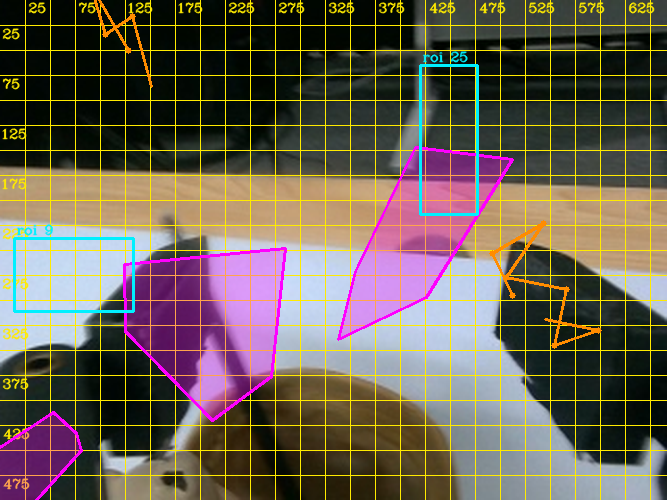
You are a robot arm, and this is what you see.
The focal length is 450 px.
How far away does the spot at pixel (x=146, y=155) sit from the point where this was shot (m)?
1.43m
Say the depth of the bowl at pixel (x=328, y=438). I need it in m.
0.15m
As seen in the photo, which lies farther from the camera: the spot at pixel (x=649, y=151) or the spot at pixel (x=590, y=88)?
The spot at pixel (x=590, y=88)
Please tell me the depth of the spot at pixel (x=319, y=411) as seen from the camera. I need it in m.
0.15m
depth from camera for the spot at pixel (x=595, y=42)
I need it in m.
1.74m
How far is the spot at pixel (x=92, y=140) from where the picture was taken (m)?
1.36m
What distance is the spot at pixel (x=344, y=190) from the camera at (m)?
0.36m
